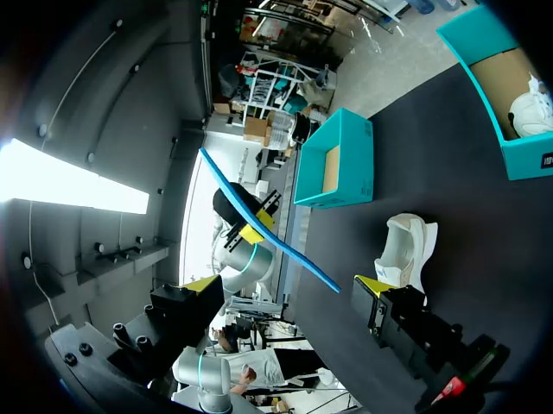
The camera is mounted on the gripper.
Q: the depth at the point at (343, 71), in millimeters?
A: 2332 millimeters
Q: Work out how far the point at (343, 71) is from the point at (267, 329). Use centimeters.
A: 579.6 centimeters
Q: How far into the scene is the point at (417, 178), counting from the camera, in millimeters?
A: 363 millimeters
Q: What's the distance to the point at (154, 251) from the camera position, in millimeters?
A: 3355 millimeters
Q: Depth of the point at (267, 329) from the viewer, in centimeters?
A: 384.6 centimeters
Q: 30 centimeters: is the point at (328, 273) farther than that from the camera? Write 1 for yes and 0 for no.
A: 1
